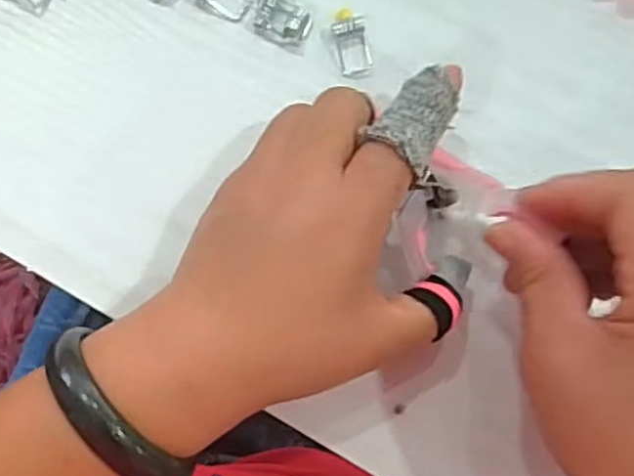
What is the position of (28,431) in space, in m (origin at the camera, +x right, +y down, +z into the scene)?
(-0.099, 0.066, 0.225)

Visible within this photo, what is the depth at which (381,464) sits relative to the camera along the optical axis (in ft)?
0.940

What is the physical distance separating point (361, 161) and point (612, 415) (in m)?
0.111

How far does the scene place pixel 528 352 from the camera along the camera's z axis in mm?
246

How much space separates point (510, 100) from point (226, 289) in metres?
0.154

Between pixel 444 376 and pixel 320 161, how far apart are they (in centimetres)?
10.8

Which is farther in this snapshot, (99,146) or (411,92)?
(99,146)

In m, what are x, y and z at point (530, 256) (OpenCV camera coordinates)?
(0.069, 0.008, 0.254)

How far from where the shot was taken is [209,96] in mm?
307

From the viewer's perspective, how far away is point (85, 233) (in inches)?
11.43

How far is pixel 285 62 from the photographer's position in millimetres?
313

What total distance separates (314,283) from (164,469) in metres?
0.086

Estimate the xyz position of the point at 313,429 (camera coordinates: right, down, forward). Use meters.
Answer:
(-0.003, 0.078, 0.285)

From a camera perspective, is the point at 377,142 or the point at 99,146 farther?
the point at 99,146

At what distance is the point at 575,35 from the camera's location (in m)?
0.328

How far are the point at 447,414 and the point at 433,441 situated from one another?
0.012m

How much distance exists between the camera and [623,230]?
231 millimetres

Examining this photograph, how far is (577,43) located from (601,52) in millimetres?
10

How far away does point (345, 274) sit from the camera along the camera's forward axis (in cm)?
24.3

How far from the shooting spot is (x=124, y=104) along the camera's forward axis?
0.992 feet
